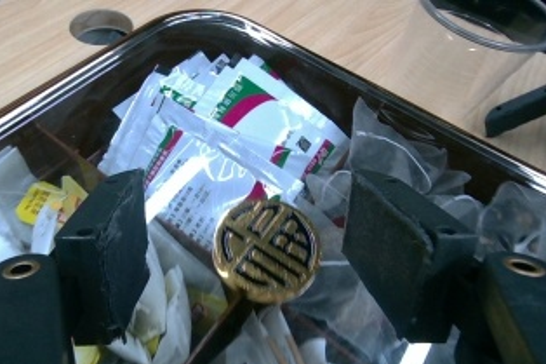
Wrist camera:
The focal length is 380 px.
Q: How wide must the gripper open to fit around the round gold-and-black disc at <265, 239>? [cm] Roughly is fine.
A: The round gold-and-black disc at <265, 239>: about 3 cm.
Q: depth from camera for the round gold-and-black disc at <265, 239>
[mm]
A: I'd say 115 mm.
